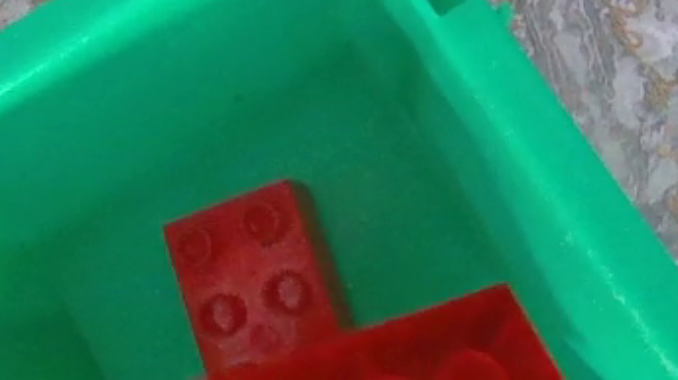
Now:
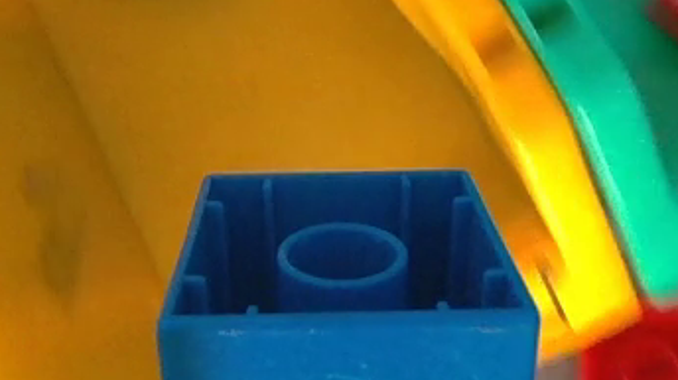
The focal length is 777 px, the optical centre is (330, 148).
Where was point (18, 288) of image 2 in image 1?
out of view
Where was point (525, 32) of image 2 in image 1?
out of view
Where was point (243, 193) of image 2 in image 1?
moved
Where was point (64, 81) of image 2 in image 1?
out of view
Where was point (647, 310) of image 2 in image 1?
out of view
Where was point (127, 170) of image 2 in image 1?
out of view
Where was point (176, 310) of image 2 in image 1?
on the gripper
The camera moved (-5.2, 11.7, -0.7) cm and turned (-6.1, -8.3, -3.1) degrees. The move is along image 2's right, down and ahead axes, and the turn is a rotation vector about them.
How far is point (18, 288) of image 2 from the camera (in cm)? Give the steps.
Match in image 1: out of view, so can't triangulate
Depth by eye ~ 16.1 cm
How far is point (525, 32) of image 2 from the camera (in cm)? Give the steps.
Match in image 1: out of view, so can't triangulate
Depth by eye ~ 12.5 cm
